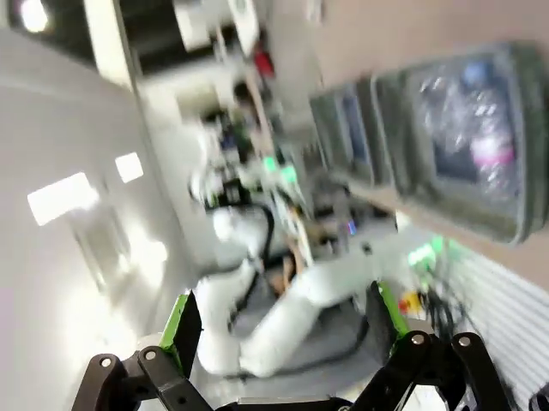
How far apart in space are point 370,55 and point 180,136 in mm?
5355

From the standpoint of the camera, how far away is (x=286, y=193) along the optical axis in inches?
97.35

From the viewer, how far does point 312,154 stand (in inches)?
88.76

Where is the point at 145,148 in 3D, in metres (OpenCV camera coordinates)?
(-2.144, -1.137, 5.003)

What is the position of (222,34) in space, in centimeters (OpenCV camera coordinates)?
(-78.1, -292.6, 447.3)

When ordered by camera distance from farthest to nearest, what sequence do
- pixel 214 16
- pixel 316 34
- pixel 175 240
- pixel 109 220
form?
pixel 175 240, pixel 214 16, pixel 109 220, pixel 316 34

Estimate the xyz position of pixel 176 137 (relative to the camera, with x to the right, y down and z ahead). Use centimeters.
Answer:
(-172.9, -142.1, 545.7)

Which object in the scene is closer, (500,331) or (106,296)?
(500,331)

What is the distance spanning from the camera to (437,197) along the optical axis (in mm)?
478

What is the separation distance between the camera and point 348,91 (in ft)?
2.343

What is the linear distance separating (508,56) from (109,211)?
11.157 ft

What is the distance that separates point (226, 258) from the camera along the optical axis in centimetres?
540.9

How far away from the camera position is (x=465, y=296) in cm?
69.7

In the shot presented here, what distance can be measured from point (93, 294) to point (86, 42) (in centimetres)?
447.0

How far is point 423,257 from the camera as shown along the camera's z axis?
81.2 cm

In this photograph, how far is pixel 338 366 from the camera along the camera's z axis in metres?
3.251

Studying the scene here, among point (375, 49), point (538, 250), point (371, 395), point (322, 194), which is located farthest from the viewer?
point (322, 194)

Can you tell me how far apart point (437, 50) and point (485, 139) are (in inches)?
6.77

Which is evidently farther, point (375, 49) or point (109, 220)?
point (109, 220)

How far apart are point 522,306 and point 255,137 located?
91.04 inches

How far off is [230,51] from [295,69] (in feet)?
6.971

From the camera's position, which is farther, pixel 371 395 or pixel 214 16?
pixel 214 16

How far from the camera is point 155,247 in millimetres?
4104
